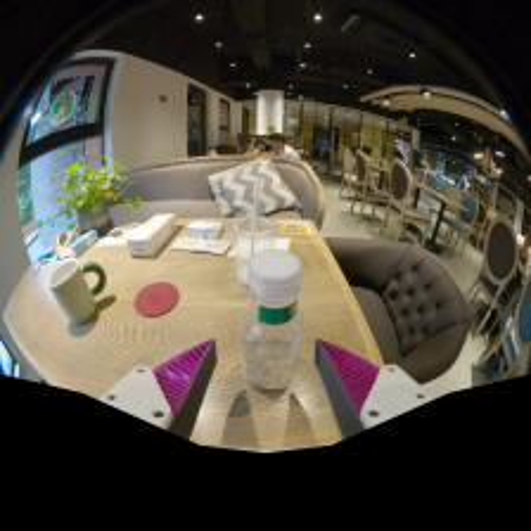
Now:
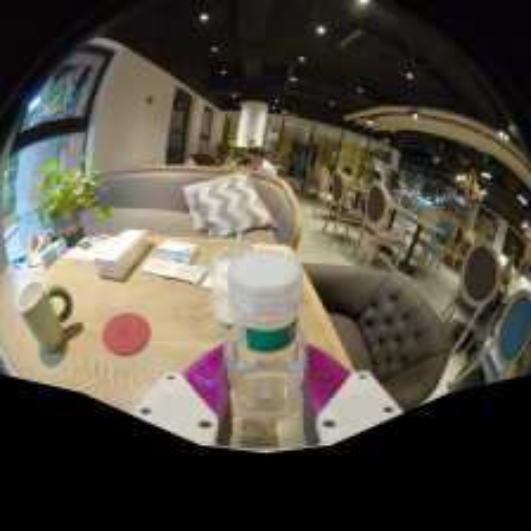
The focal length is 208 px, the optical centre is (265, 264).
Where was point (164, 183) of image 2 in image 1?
[189, 174]
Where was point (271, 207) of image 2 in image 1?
[294, 189]
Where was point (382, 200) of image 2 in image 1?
[404, 178]
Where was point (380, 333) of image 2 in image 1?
[403, 304]
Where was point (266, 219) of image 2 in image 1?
[291, 200]
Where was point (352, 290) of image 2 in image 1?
[375, 262]
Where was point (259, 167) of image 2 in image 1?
[282, 152]
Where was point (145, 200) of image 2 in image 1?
[171, 192]
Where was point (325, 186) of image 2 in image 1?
[349, 167]
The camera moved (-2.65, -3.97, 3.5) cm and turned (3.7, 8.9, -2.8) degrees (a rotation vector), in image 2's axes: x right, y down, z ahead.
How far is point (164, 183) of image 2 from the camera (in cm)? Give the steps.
Match in image 1: (189, 174)
Lens distortion: too large to triangulate
Depth by eye ≈ 133.0 cm
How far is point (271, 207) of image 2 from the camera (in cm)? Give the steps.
Match in image 1: (294, 189)
Lens distortion: small
Without the rotation = (294, 189) rotated by (-3.7, -8.9, 2.8) degrees = (264, 205)
Shift in x = 264 - 271 = -7 px, too small to triangulate
Depth by eye ≈ 132.6 cm
